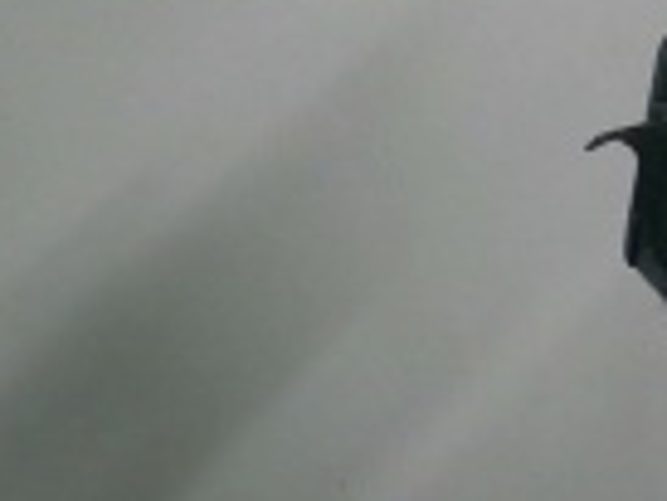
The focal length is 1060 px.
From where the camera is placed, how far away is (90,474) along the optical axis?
13.0 centimetres

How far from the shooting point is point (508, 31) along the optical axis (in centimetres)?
16.0

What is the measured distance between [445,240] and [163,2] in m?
0.051

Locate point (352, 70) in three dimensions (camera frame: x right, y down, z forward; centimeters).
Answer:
(0.2, -2.6, 15.1)

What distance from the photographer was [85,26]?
0.456ft

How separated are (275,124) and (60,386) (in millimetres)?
45

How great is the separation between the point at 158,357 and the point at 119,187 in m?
0.023

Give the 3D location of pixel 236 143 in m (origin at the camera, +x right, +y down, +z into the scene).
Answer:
(-0.014, -0.015, 0.143)

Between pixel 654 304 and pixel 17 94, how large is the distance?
0.309 ft

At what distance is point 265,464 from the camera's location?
0.137 meters

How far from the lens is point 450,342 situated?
14.8cm

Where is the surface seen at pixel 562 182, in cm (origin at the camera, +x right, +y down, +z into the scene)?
(3.2, -1.0, 15.8)

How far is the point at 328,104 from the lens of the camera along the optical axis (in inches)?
5.84

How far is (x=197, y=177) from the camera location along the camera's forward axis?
141 millimetres

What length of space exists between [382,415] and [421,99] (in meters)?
0.045

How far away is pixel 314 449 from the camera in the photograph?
0.456 ft

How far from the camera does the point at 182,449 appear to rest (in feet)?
0.439
